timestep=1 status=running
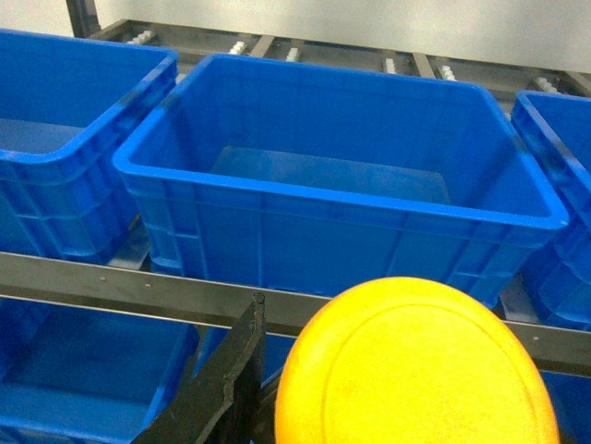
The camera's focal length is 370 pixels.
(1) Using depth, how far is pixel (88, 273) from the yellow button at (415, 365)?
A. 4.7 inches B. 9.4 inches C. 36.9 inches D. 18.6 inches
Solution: D
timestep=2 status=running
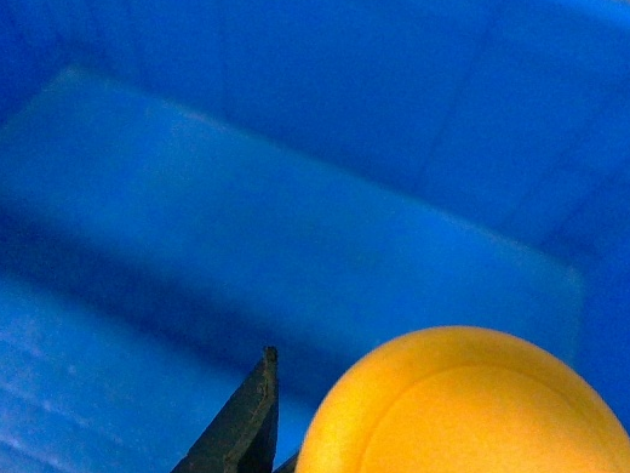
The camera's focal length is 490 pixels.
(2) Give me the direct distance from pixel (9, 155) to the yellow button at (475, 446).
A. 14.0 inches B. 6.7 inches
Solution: A
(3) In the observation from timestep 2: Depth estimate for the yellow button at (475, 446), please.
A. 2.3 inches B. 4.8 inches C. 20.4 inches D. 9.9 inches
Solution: A
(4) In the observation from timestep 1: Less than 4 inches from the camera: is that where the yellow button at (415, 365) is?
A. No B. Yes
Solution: B
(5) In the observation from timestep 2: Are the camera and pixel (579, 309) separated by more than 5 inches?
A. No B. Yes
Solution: B
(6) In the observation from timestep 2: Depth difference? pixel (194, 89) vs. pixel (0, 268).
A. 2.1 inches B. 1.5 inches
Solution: A
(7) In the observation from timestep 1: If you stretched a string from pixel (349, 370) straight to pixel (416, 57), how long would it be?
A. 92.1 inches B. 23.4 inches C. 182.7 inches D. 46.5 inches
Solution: D
